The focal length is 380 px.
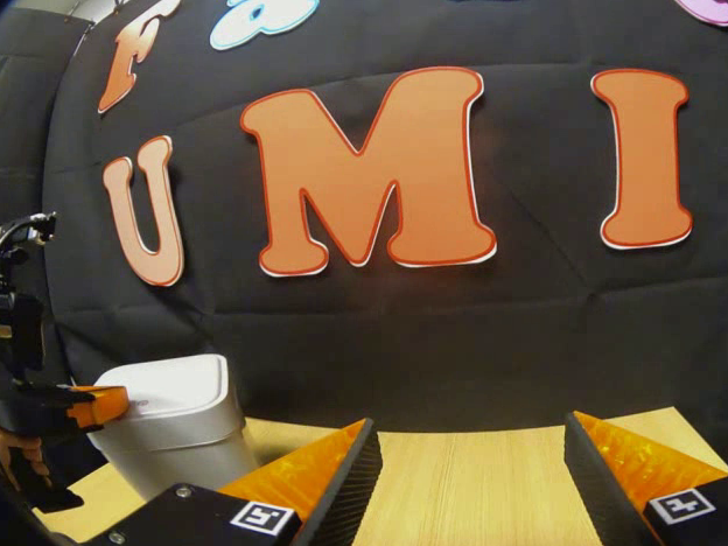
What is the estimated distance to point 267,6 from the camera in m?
0.515

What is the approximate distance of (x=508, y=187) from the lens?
0.495 metres

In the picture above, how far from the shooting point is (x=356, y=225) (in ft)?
1.866

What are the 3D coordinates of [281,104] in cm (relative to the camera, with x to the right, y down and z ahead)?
(-15.0, -30.4, 54.9)

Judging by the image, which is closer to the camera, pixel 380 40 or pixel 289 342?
pixel 380 40

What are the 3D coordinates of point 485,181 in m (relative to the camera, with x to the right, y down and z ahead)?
(0.171, -0.150, 0.501)

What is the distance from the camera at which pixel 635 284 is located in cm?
47.6

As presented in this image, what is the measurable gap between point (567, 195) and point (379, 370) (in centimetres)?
44.9

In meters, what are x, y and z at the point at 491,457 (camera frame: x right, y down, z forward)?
(0.186, 0.345, 0.514)

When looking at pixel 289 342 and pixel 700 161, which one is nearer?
pixel 700 161

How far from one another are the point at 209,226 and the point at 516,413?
2.159 feet

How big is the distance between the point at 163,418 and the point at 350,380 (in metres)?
0.366

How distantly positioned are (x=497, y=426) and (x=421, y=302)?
310mm

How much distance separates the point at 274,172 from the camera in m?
0.580

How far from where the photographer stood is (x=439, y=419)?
0.635m

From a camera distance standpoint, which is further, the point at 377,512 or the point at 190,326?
the point at 190,326

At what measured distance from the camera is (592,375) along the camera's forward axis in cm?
53.7

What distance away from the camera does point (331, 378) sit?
66.1 centimetres

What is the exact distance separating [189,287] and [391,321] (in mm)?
367

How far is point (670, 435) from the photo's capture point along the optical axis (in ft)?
1.348

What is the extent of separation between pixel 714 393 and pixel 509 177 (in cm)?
66.9
